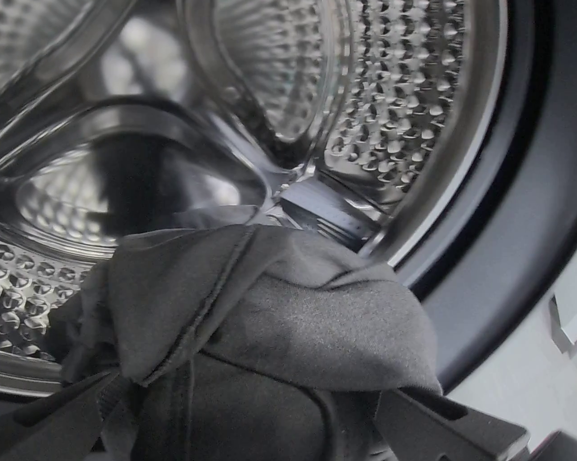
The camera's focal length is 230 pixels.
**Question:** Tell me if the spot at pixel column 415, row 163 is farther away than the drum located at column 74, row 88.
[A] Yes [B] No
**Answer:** A

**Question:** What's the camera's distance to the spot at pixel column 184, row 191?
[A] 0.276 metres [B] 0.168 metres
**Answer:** A

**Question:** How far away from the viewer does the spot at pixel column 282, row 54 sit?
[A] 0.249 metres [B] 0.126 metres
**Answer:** A

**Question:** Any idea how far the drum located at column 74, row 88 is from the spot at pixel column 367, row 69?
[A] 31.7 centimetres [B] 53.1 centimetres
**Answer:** A

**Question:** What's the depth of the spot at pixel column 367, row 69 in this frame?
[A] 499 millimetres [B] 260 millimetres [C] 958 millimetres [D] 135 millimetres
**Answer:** B

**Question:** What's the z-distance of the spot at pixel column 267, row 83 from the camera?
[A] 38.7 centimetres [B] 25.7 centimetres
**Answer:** B

